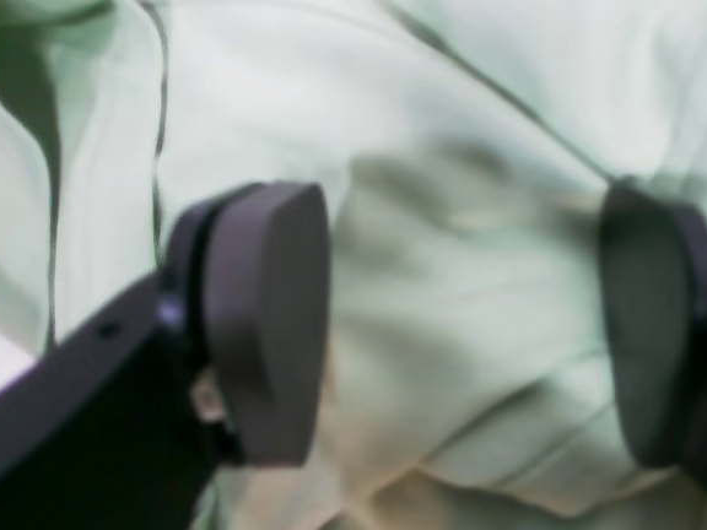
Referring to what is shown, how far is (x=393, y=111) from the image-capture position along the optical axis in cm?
15.4

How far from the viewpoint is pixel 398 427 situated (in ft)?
0.486

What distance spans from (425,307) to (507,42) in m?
0.061

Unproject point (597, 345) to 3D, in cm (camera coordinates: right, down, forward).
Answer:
(5.0, 1.7, 13.3)

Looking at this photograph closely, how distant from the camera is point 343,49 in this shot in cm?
16.3

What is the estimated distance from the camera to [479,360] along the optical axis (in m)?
0.139

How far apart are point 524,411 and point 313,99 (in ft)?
0.292

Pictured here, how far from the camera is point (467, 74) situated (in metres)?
0.149

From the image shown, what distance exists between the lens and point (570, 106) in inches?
5.44

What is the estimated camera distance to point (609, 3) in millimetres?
136

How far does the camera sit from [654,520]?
0.130 meters

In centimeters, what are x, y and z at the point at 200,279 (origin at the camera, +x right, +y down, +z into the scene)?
(-1.9, 0.2, 8.9)

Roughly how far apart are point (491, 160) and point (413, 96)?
0.024 metres

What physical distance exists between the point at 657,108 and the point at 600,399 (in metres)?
0.061

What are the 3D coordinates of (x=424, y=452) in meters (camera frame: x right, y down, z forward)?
(0.016, 0.041, 0.148)

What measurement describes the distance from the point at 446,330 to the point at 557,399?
1.09 inches

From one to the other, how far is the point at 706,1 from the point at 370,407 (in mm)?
111

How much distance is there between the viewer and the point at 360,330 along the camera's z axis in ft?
0.500
